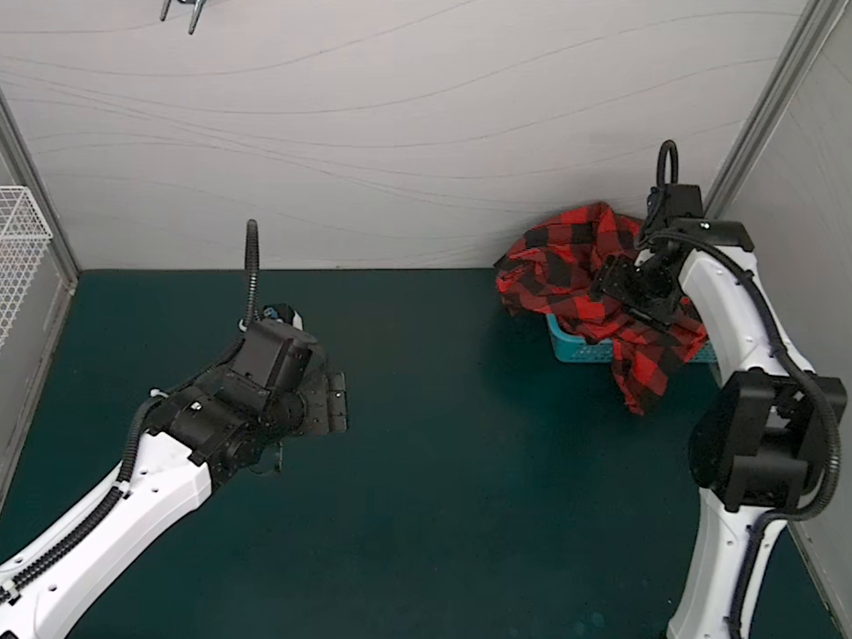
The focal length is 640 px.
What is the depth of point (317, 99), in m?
0.971
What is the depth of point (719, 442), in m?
0.593
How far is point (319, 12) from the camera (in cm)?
89.5
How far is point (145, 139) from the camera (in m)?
1.070
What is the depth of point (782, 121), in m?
1.015
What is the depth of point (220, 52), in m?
0.936
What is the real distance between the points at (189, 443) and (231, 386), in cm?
8.4
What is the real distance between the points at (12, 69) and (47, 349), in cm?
47.9
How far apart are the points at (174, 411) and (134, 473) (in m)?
0.066
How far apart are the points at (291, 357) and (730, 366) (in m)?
0.412
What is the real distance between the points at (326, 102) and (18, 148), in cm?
50.8
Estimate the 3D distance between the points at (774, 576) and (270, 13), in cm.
89.7
